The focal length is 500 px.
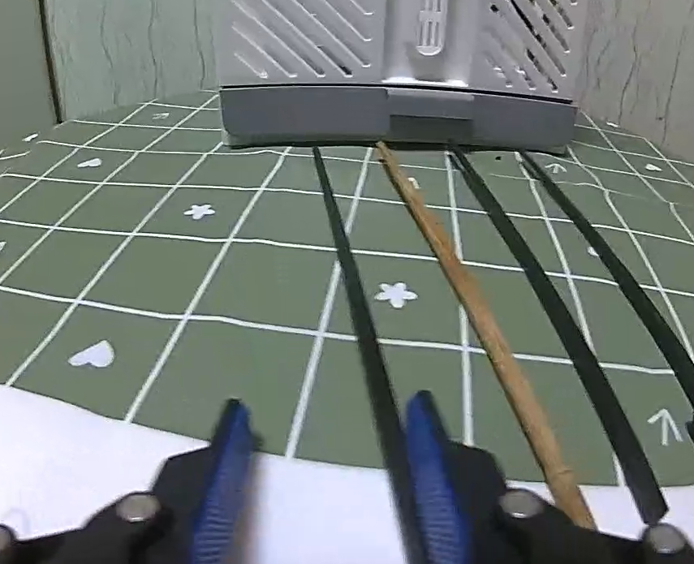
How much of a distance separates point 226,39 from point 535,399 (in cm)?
25.2

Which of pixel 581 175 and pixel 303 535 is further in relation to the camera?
pixel 581 175

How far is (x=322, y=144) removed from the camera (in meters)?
0.303

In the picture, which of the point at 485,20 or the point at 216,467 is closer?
the point at 216,467

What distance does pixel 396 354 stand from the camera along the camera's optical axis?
0.159 meters

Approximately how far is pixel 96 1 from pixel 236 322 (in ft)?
2.658

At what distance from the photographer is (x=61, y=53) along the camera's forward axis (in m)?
0.737

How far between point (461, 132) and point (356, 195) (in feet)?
0.330

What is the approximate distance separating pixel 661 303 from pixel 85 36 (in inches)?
35.91

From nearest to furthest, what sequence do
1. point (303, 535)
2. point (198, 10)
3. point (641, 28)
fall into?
point (303, 535) < point (641, 28) < point (198, 10)

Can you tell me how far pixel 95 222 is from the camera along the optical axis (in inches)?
8.76

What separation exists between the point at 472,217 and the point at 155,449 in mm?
174

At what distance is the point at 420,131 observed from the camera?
0.299 m

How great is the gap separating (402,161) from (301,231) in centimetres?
10.2

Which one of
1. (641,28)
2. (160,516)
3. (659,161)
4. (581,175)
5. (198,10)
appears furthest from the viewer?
(198,10)

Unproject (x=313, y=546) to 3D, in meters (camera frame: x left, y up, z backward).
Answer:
(0.007, -0.062, -0.105)

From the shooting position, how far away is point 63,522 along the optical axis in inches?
3.95

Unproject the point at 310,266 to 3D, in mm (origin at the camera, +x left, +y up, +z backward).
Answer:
(14, 6, -196)

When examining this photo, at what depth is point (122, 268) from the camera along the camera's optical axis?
0.192 metres

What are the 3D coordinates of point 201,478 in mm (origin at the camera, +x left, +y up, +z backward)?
(28, -38, -88)

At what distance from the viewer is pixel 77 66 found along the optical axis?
751mm

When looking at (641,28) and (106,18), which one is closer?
(641,28)

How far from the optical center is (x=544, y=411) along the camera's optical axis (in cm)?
14.1
